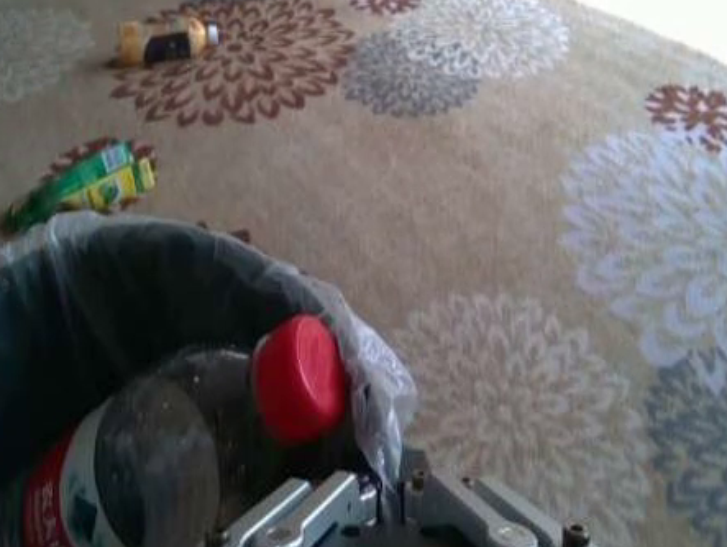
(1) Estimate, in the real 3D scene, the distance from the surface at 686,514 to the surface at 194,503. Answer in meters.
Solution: roughly 0.579 m
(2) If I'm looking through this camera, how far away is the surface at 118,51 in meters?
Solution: roughly 1.255 m
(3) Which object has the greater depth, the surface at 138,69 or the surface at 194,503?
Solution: the surface at 138,69
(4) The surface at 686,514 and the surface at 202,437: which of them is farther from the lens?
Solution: the surface at 686,514
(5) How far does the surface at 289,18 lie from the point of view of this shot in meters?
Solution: roughly 1.369 m
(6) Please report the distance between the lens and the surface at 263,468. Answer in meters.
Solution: roughly 0.179 m
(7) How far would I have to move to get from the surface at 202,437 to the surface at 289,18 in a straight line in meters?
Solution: roughly 1.307 m
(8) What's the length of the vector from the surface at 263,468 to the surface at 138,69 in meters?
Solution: roughly 1.183 m
